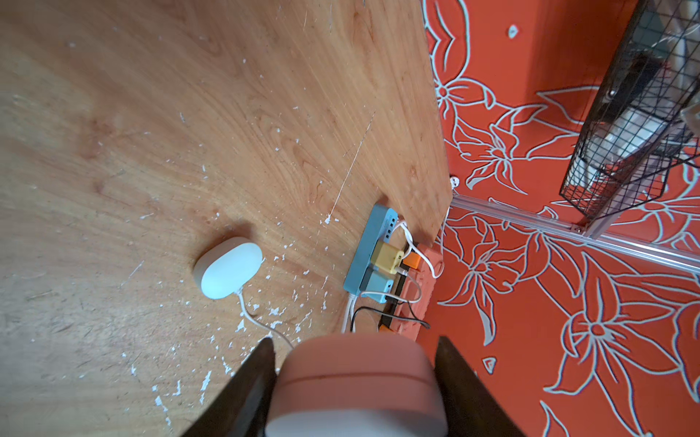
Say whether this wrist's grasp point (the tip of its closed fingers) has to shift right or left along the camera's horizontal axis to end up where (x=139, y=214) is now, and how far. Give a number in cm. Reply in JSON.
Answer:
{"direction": "left", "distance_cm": 16.0}

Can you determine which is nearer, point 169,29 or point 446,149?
point 169,29

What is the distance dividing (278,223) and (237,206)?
5.7 centimetres

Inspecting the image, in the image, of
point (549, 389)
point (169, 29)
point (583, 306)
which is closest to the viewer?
point (169, 29)

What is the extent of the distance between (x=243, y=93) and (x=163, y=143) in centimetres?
7.7

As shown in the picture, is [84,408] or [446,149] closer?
[84,408]

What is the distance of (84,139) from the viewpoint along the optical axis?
0.497 ft

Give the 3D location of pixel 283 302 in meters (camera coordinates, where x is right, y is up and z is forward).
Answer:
(-0.095, -0.114, 0.328)

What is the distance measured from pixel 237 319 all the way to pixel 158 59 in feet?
0.780

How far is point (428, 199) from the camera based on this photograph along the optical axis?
68.1 centimetres

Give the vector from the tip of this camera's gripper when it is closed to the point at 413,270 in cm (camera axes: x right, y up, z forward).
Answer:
(14.9, -8.7, 51.5)

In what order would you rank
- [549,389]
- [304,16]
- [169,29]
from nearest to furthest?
1. [169,29]
2. [304,16]
3. [549,389]

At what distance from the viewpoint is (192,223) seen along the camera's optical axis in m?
0.213

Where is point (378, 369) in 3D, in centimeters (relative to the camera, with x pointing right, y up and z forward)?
(0.7, -4.3, 7.1)

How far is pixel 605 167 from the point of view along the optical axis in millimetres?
354

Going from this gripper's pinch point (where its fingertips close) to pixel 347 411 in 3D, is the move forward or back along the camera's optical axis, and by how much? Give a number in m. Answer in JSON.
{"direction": "back", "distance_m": 0.031}

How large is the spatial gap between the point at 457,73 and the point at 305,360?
0.591 m

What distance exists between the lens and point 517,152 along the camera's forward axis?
24.82 inches

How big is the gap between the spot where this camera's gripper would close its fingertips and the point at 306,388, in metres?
0.030

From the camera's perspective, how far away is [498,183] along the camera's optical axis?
778 millimetres

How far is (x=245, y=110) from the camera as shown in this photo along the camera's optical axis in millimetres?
225

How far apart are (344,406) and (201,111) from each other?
218 mm

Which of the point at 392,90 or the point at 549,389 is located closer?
the point at 392,90

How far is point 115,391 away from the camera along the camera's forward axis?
7.85 inches

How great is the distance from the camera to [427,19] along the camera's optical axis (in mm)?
453

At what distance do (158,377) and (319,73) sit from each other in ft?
1.069

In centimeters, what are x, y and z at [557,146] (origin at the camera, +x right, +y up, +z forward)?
(46.4, 13.7, 55.8)
